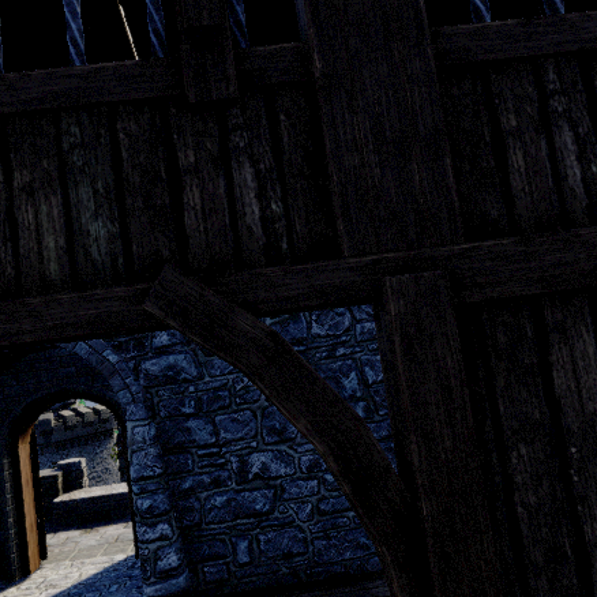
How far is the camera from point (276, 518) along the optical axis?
548 cm

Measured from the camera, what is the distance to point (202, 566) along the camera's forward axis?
5.24 meters

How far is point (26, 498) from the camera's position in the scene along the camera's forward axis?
6.38 metres

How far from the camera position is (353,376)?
5.96 metres

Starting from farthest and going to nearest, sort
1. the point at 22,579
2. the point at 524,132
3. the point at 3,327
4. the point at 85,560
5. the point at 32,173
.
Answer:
the point at 85,560
the point at 22,579
the point at 524,132
the point at 32,173
the point at 3,327

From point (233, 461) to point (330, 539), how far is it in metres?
1.63

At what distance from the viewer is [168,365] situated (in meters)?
5.65

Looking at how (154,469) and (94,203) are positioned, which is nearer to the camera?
(94,203)

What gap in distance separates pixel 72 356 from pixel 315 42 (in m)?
6.49

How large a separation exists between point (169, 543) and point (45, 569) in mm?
3280

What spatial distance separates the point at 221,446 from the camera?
18.2ft

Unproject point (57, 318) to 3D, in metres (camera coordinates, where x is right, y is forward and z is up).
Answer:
(-0.88, 1.50, -0.07)

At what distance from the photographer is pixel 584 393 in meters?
1.76

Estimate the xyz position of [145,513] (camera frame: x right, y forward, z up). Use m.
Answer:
(-1.93, 5.04, -2.70)

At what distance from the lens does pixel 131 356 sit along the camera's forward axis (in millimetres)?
5606

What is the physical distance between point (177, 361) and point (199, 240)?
433cm

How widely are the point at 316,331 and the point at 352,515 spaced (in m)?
2.49

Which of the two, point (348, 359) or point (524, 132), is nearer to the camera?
point (524, 132)

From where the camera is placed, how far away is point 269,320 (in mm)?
5939

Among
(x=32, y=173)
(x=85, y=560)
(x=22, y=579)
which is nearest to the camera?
(x=32, y=173)

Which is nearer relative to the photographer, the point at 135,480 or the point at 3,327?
the point at 3,327

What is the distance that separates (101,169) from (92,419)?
54948 millimetres

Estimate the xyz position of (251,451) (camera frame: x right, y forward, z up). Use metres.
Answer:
(-0.64, 5.59, -2.06)
